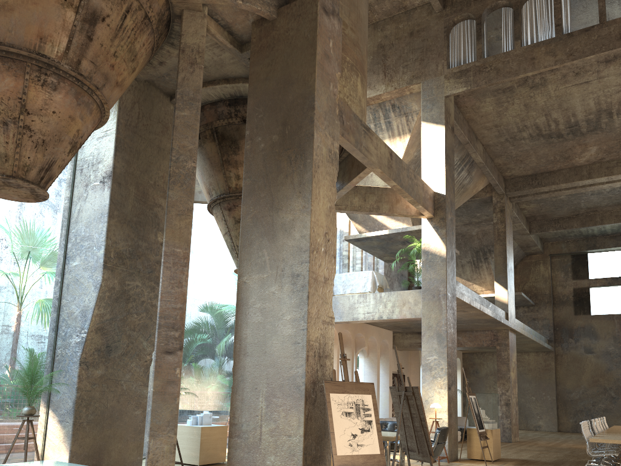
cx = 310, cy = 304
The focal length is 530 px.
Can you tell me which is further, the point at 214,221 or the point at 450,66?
the point at 214,221

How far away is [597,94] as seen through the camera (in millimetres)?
13927

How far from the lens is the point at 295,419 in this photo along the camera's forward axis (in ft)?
19.7

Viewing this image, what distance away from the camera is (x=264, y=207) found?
6743 millimetres

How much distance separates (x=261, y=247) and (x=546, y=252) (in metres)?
24.0

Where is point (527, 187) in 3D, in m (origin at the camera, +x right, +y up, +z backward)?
(7.73, 4.18, -19.00)

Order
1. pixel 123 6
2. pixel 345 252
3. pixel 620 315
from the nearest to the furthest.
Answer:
1. pixel 123 6
2. pixel 345 252
3. pixel 620 315

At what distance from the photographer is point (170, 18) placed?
721 cm

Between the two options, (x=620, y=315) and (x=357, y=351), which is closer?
(x=357, y=351)

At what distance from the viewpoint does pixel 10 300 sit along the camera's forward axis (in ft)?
132

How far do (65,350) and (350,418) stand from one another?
4799 millimetres

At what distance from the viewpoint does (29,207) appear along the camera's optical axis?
4164cm

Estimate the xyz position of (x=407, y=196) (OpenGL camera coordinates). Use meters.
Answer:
(2.10, 2.36, -11.57)

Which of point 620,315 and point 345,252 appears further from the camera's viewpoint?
point 620,315

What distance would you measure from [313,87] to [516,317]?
23.4m

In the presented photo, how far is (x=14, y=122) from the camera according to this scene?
5904mm

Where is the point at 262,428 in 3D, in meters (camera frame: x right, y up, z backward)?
(-0.56, -1.44, -6.22)

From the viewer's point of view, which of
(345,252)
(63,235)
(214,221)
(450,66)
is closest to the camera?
(450,66)

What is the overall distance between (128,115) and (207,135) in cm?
147

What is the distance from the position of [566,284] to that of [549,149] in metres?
11.5

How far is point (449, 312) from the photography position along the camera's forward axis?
41.0ft

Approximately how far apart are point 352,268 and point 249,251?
5187 centimetres

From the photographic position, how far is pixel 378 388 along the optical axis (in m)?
18.9
